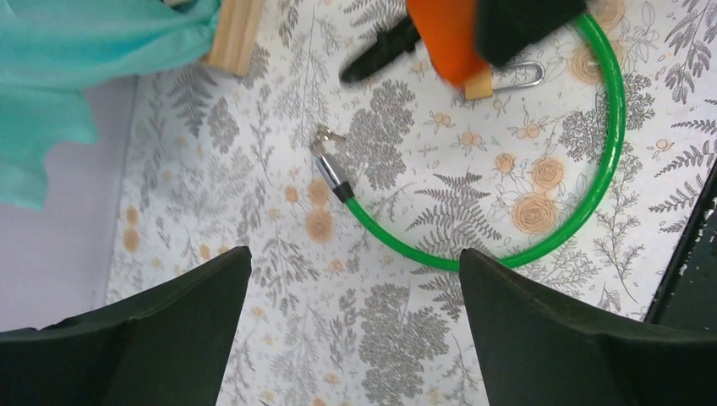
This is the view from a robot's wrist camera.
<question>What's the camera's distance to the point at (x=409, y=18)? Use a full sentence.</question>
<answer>Measured from the camera, the point at (x=409, y=18) is 128 mm away.</answer>
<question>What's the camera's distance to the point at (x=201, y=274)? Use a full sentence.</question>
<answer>Measured from the camera, the point at (x=201, y=274) is 109 mm away.</answer>
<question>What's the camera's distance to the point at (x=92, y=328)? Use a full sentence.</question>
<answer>Measured from the camera, the point at (x=92, y=328) is 68 mm away.</answer>
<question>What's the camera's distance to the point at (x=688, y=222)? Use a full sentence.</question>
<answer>Measured from the camera, the point at (x=688, y=222) is 304 mm away.</answer>
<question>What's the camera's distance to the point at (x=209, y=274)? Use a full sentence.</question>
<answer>Measured from the camera, the point at (x=209, y=274) is 110 mm away.</answer>
